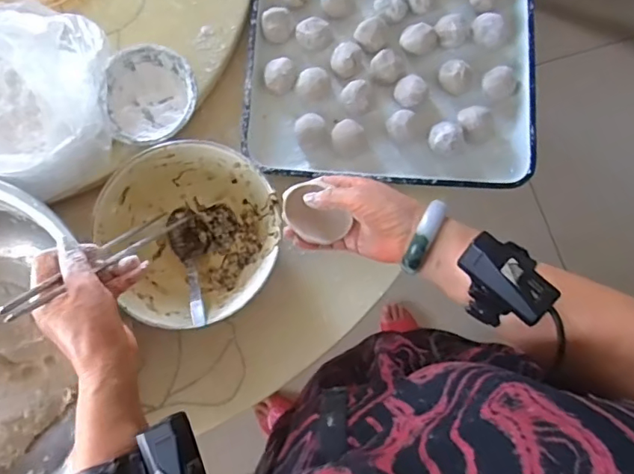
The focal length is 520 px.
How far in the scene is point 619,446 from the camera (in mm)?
243

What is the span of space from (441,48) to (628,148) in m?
1.302

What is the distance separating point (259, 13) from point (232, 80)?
0.092 metres

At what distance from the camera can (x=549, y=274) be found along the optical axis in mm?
432

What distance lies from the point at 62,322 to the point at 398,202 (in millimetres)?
290

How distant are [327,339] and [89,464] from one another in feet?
1.022

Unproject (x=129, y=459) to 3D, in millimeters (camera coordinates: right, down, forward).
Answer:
(-134, 157, 385)

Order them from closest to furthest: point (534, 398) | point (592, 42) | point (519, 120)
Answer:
point (534, 398), point (519, 120), point (592, 42)

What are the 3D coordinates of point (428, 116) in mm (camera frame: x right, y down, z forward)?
(142, -155, 649)

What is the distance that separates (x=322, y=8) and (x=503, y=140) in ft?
0.961

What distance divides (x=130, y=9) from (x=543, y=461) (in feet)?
2.125

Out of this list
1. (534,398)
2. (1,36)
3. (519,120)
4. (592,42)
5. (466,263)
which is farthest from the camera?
(592,42)

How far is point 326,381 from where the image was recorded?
29.64 inches

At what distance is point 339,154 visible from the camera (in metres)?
0.638

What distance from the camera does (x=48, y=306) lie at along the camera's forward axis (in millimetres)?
406

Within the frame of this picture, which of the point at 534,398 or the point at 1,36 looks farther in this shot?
the point at 1,36

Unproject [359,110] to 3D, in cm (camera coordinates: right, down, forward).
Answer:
(5.3, -16.1, 63.8)

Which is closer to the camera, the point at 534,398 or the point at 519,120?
the point at 534,398

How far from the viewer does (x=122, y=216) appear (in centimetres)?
60.2

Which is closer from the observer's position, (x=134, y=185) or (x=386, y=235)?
(x=386, y=235)

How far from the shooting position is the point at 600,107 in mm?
1629

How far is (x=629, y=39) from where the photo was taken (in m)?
1.421

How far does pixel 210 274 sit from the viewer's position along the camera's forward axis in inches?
24.99
